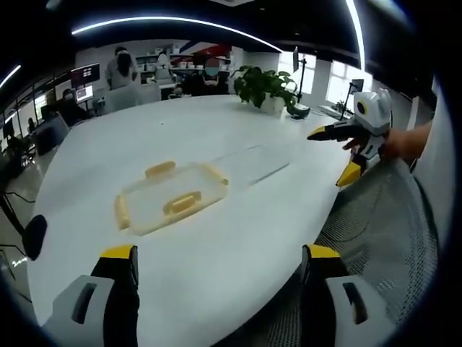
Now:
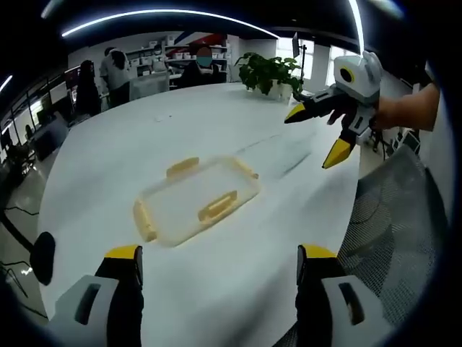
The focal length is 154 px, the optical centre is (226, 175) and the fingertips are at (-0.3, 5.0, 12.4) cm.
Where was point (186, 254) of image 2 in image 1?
[150, 242]
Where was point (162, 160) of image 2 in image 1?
[146, 163]
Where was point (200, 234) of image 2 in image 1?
[166, 227]
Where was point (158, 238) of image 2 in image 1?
[130, 227]
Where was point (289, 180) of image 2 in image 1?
[260, 187]
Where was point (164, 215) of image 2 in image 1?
[138, 208]
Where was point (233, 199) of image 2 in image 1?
[197, 199]
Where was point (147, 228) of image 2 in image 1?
[123, 218]
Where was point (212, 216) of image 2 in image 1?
[176, 212]
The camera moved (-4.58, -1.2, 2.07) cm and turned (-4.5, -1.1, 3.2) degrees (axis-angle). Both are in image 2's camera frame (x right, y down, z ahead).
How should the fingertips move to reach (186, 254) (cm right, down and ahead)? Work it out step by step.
Match in image 1: (150, 242)
Lens distortion: too large to triangulate
Estimated depth ≈ 16.1 cm
Right of the camera ≈ -4.8 cm
Down from the camera ≈ 9.3 cm
From the fingertips = (right, down, depth) - fingertips = (-4.8, 9.3, 16.1) - (-0.3, 5.0, 12.4) = (-4.5, 4.3, 3.7) cm
Between the fingers? no
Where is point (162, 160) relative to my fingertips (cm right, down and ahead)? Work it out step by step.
Match in image 1: (146, 163)
Lens distortion: too large to triangulate
Estimated depth ≈ 29.7 cm
Right of the camera ≈ -13.2 cm
Down from the camera ≈ -3.1 cm
From the fingertips = (right, down, depth) - fingertips = (-13.2, -3.1, 29.7) - (-0.3, 5.0, 12.4) = (-12.9, -8.1, 17.3) cm
Between the fingers? no
